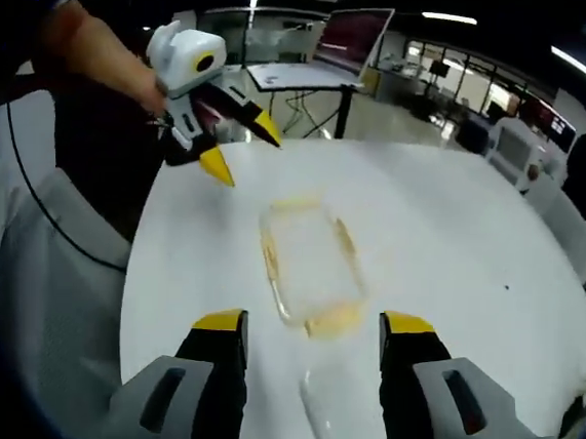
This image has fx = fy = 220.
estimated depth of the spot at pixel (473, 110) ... 301.7 cm
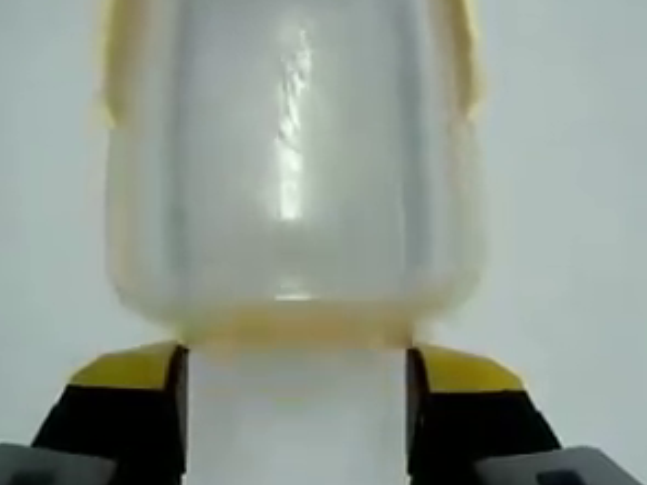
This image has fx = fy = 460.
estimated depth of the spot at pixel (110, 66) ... 19.1 cm
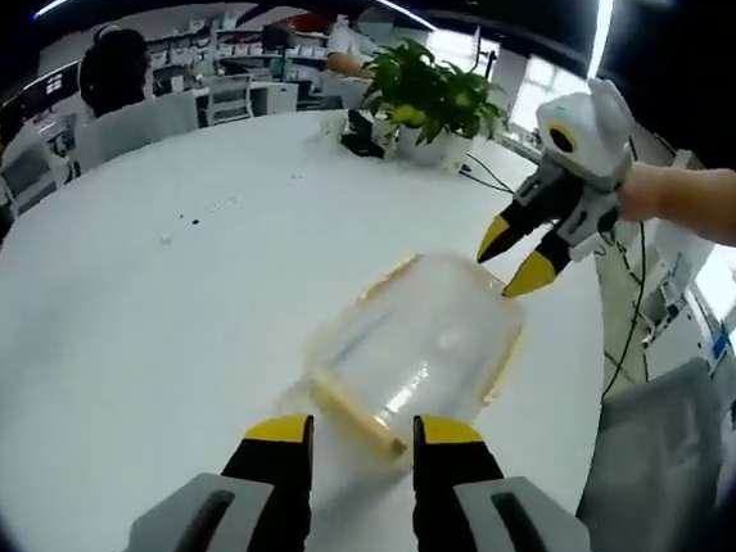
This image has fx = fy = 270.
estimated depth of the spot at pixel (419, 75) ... 50.1 cm
